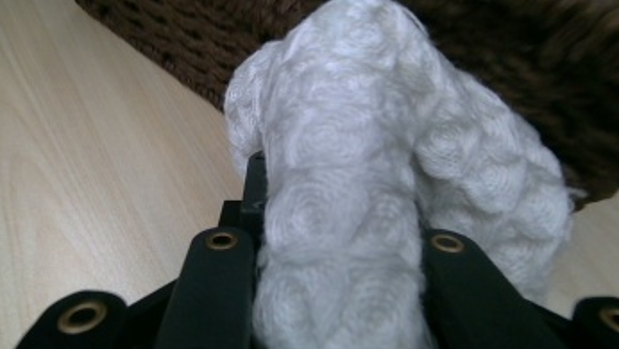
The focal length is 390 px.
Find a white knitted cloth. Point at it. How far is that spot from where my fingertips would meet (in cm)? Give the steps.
Where the fingertips would meet: at (303, 173), depth ≈ 11.2 cm
White knitted cloth: at (401, 151), depth ≈ 7.2 cm
Ahead = object depth − fingertip depth = 7.2 − 11.2 = -4.0 cm
Right of the fingertips ≈ 1.5 cm
Down from the fingertips ≈ -0.6 cm
Distance = √(ahead² + right² + down²) = √((-4.0)² + 1.5² + (-0.6)²) = 4.3 cm
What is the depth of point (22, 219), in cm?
16.9
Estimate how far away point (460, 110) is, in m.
0.077
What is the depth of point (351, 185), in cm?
6.6
